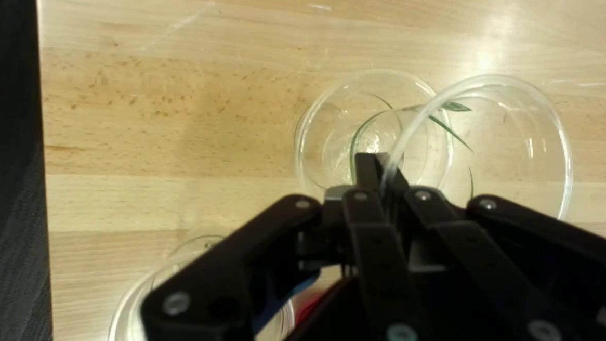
| pixel (184, 175) camera distance | 296mm |
| distance pixel (130, 112) to pixel (28, 276) | 1154mm |
| camera range to pixel (503, 239) | 119mm |
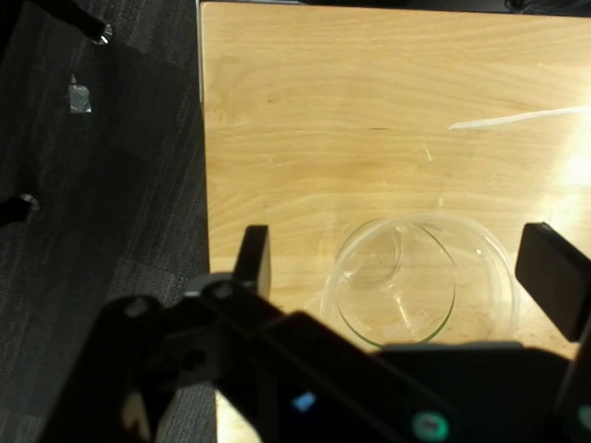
| pixel (580, 317) camera distance | 122mm |
| distance pixel (23, 197) to pixel (44, 68) | 314mm |
| camera range to pixel (330, 19) | 278mm |
